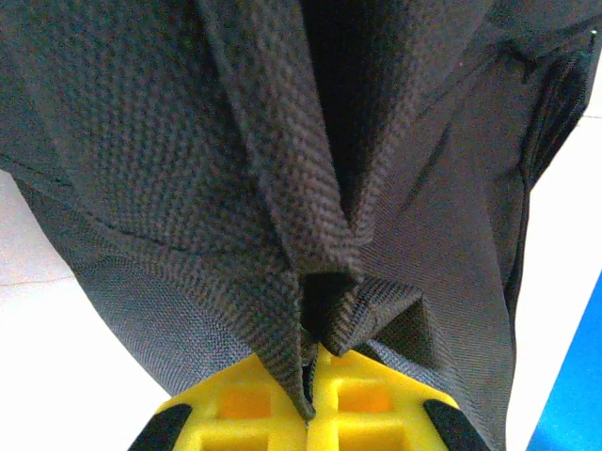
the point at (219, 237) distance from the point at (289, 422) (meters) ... 0.033
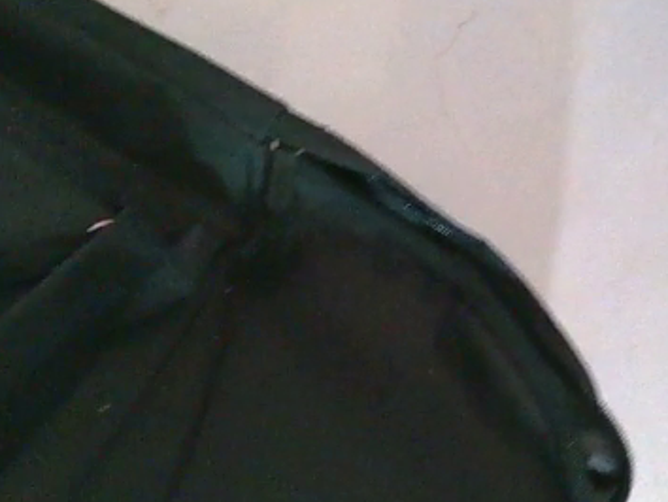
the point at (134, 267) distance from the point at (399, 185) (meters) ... 0.105
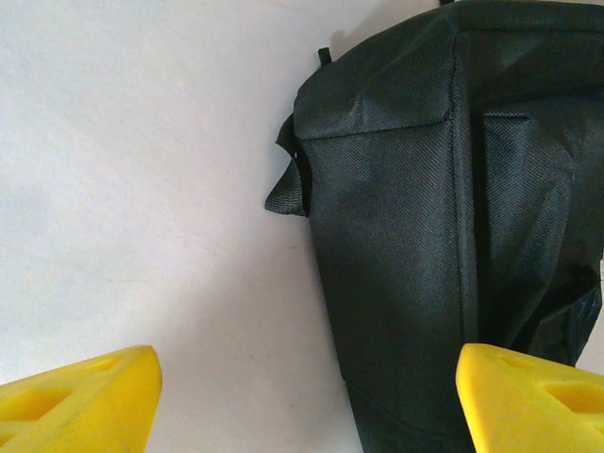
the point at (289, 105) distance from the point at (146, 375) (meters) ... 0.197
